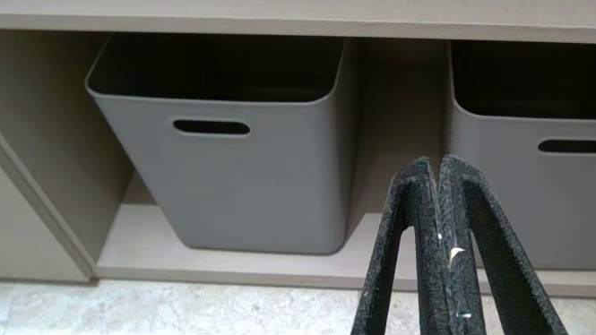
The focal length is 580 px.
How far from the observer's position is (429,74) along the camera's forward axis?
3.301 feet

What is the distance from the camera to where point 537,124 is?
54.0 cm

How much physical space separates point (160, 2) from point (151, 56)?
8.48 inches

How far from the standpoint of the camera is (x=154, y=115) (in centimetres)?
63.0

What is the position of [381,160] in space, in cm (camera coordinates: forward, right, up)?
(89.8, 12.9, 1.2)

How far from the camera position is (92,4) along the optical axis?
53.2cm

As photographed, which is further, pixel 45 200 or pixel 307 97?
pixel 307 97

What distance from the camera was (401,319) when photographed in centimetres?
79.5

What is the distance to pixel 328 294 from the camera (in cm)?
82.6

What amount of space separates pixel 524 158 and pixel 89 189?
562 mm

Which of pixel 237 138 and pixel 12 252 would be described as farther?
pixel 12 252

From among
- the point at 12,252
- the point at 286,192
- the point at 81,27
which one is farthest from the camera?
the point at 12,252

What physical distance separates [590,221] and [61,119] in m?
0.65

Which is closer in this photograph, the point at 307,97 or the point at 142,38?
the point at 142,38

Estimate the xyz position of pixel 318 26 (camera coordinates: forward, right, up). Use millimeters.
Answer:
(495, 19, 117)

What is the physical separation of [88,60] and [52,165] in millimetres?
150

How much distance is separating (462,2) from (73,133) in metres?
0.52

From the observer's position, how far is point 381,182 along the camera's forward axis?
2.868 feet

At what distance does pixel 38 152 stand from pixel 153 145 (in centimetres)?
14.1

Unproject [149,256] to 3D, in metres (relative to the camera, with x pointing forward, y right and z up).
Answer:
(0.853, -0.204, -0.124)

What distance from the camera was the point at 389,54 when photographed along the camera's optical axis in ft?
3.33

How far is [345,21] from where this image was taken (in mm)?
486

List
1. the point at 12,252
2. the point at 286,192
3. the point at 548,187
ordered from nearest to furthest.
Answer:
the point at 548,187
the point at 286,192
the point at 12,252
